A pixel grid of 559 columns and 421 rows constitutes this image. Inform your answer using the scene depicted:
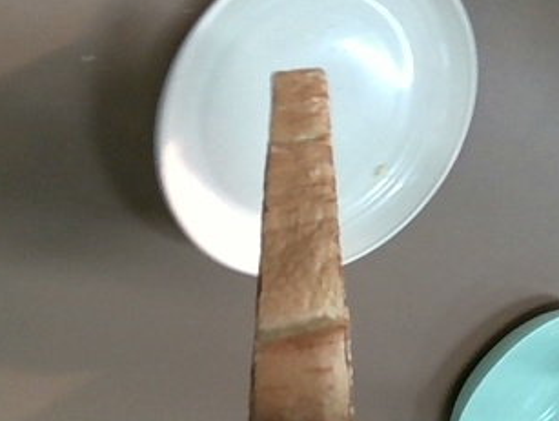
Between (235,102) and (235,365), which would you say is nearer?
(235,102)

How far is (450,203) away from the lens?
1.690 ft

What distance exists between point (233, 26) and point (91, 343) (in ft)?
0.68

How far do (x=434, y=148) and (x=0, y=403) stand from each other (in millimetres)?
302

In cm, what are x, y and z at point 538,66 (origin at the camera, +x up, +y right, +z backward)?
(10.3, 18.4, -48.6)

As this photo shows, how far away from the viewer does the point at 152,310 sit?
439 millimetres

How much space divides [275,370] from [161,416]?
0.38 meters

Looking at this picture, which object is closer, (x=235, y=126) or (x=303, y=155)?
(x=303, y=155)

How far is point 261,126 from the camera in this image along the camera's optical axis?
1.275 ft

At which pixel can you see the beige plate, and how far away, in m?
[381,59], 0.409 m

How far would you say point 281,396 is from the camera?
0.436ft

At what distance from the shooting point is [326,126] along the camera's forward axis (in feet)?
0.64

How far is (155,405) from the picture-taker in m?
0.48

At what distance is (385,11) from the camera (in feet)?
1.29

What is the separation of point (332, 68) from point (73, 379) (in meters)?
0.24

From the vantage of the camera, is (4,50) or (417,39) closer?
(4,50)

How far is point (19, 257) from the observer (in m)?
0.38

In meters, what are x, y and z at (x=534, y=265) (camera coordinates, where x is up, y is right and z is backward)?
(-0.049, 0.227, -0.608)
